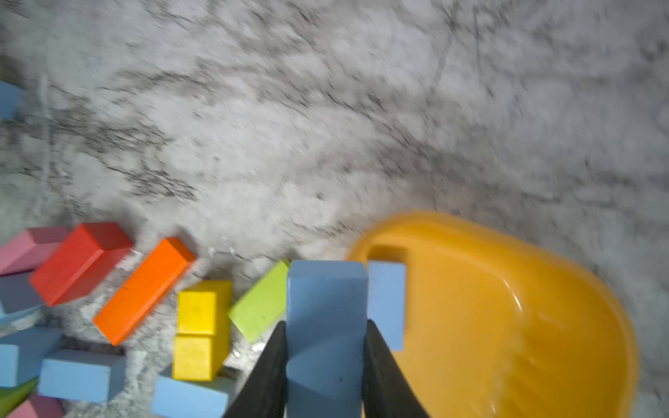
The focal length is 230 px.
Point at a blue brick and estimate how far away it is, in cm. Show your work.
Position in the image: (326, 289)
Edge pixels: (286, 339), (364, 340)
Apparent size = √((364 − 286)² + (340 − 339)²) = 78 px
True size ≈ 2.8 cm
Depth = focal length × true size ÷ apparent size = 230 × 2.8 ÷ 78 = 8.3 cm
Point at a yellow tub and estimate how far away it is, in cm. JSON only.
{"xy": [543, 326], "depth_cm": 17.1}
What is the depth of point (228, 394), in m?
0.187
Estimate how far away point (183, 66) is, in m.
0.223
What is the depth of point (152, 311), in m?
0.207
